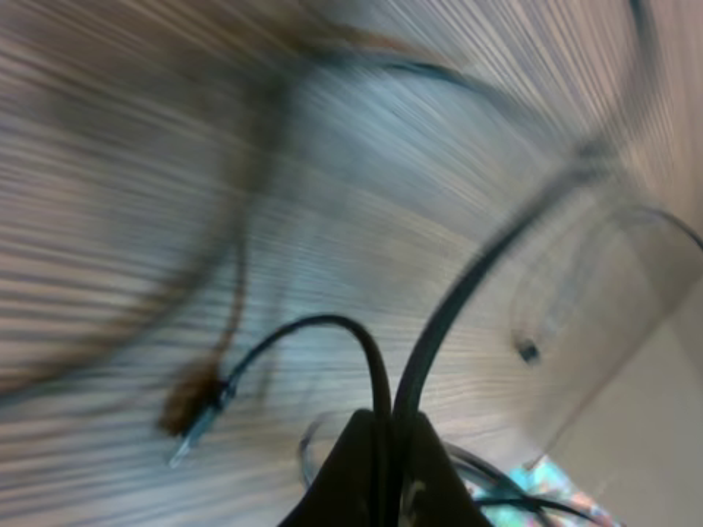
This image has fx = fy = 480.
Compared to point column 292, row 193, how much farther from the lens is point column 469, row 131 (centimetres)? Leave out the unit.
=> 2.7
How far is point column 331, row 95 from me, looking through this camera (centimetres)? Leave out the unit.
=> 12.8
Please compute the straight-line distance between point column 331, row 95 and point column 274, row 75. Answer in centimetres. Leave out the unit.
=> 1.8
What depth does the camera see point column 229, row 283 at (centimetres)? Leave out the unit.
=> 14.8
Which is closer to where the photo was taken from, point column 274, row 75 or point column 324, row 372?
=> point column 274, row 75
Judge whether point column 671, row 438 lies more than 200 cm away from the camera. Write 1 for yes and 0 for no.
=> 0
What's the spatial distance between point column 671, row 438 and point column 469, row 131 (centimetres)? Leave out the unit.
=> 80.3
